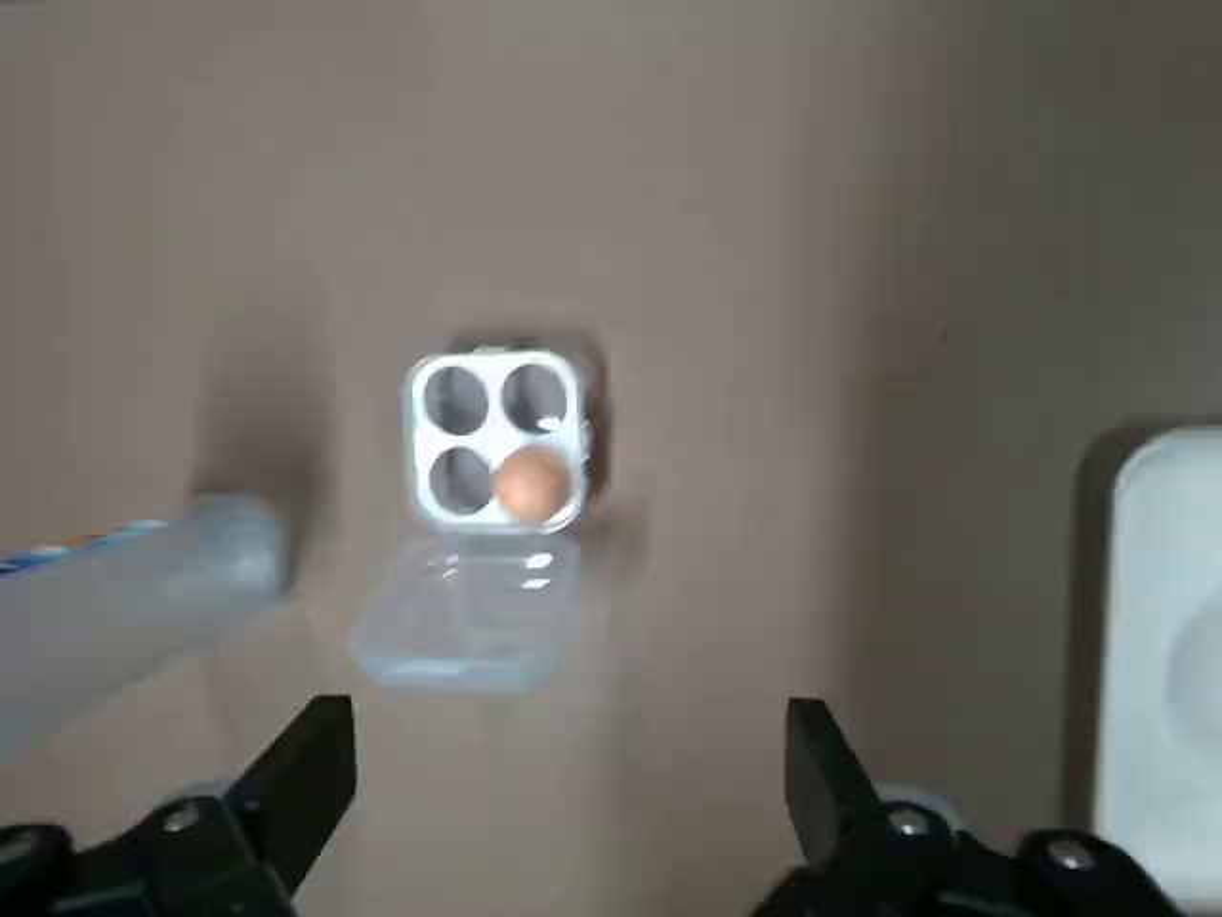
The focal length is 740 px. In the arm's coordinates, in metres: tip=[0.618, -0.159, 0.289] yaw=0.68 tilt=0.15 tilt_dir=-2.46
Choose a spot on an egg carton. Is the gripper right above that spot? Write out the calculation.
Egg carton: pixel (461, 402)
Spot straight below the gripper: (682, 493)
Error right in the image ≈ -0.128 m
Error up in the image ≈ 0.055 m
Image right, in the arm's axes = (cos(yaw), sin(yaw)) = (cos(0.68), sin(0.68)) = (0.778, 0.629)
Image up, in the arm's axes = (-sin(yaw), cos(yaw)) = (-0.629, 0.778)
Move = error right × image right + error up × image up = -0.128 × (0.778, 0.629) + 0.055 × (-0.629, 0.778) = (-0.134, -0.038) m
Goal = tip + move = (0.618, -0.159) + (-0.134, -0.038) = (0.484, -0.197) m
Distance to move = √((-0.134)² + (-0.038)²) = 0.139 m
Lined up (within 0.02 m)? 0.139 ≥ 0.02, so no
